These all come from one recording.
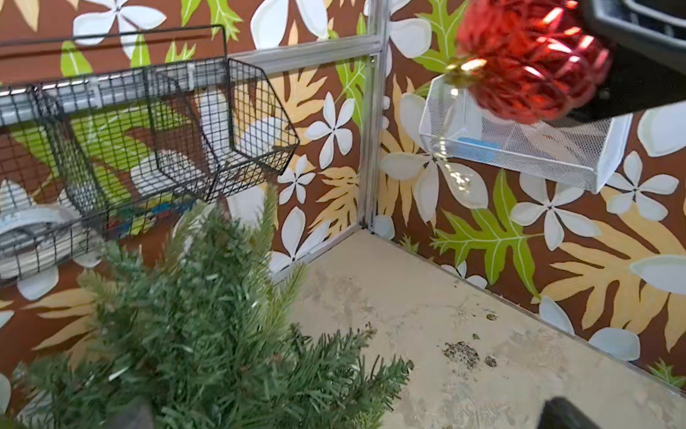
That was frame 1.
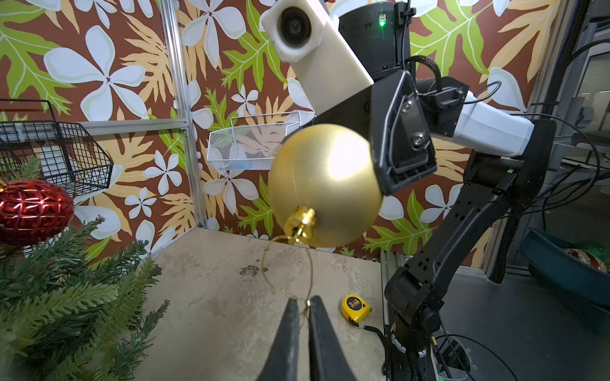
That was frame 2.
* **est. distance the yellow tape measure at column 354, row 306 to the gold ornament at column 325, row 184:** 0.486 m.
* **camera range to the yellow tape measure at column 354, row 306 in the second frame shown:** 0.484 m.
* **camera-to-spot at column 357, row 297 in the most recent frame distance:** 0.511 m.
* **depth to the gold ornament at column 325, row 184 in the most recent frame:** 0.084 m.
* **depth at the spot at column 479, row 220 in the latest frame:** 0.332 m.
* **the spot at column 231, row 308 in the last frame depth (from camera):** 0.509 m.
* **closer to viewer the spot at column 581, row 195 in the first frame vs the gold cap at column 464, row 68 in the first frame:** The gold cap at column 464, row 68 in the first frame.
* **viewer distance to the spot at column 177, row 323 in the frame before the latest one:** 0.186 m.
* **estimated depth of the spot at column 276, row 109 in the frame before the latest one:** 0.681 m.
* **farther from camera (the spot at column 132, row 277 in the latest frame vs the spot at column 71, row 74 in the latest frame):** The spot at column 71, row 74 in the latest frame.
